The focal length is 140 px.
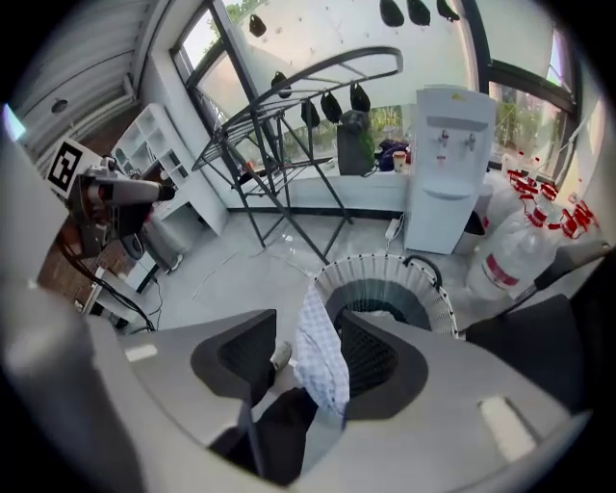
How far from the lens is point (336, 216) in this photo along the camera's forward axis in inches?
50.07

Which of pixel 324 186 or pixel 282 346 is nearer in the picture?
pixel 282 346

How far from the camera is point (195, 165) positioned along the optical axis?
78.1cm

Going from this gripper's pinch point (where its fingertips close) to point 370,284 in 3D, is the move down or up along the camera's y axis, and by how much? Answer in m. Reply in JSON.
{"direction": "down", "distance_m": 0.123}

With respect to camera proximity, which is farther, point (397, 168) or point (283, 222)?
point (283, 222)

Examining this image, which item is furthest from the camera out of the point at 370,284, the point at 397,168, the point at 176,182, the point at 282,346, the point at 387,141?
the point at 176,182

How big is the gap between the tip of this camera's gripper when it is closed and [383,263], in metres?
0.42

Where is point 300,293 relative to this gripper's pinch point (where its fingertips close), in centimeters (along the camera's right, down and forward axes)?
(-3.8, 27.4, 76.2)

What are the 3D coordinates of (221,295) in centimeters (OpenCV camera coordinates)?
(-70.0, 44.7, 104.4)

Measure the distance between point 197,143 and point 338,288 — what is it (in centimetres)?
219.9

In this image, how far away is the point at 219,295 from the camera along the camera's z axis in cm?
104.7

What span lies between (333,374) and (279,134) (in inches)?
46.02

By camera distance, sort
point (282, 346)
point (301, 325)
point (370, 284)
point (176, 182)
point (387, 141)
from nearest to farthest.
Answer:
point (301, 325) < point (370, 284) < point (282, 346) < point (387, 141) < point (176, 182)

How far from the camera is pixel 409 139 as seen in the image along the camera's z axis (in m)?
0.91

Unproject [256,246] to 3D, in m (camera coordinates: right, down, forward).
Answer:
(-0.485, 0.063, 1.329)

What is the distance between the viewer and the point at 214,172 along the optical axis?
1658 millimetres

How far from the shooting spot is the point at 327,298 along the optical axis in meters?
0.52

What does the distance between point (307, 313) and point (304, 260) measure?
67.1 centimetres

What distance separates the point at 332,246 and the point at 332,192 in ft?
1.30

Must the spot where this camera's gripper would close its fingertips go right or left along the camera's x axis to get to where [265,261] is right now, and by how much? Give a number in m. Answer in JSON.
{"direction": "left", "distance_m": 0.344}

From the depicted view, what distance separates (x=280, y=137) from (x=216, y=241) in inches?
58.59

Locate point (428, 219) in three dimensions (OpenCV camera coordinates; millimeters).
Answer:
(602, -106, 601)

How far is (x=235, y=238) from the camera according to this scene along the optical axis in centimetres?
157.8

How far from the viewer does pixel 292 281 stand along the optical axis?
0.95 metres

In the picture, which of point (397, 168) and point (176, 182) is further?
point (176, 182)

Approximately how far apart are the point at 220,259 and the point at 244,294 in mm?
627

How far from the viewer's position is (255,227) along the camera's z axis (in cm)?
107.7
